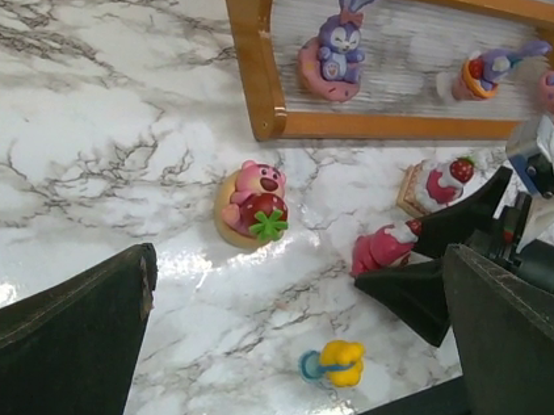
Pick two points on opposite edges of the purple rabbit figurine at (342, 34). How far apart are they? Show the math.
True size ≈ 3.5 cm
Edges: (321, 30), (360, 39)
Size in pixels = √((360 − 321)² + (39 − 30)²) = 40 px
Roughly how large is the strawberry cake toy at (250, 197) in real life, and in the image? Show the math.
True size ≈ 6.5 cm
Edges: (250, 160), (250, 248)
Size in pixels = 248 − 160 = 88 px
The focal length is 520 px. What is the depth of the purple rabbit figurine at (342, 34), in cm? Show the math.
Depth = focal length × true size / size in pixels = 520 × 3.5 / 40 = 45.5 cm
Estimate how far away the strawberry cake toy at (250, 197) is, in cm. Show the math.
Depth = focal length × true size / size in pixels = 520 × 6.5 / 88 = 38.4 cm
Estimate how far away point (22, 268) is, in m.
0.31
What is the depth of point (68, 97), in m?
0.35
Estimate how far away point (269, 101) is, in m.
0.40
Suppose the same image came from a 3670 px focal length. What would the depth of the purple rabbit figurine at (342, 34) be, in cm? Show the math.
Depth = focal length × true size / size in pixels = 3670 × 3.5 / 40 = 321.1 cm
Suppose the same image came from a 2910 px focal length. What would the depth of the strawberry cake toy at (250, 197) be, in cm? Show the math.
Depth = focal length × true size / size in pixels = 2910 × 6.5 / 88 = 214.9 cm
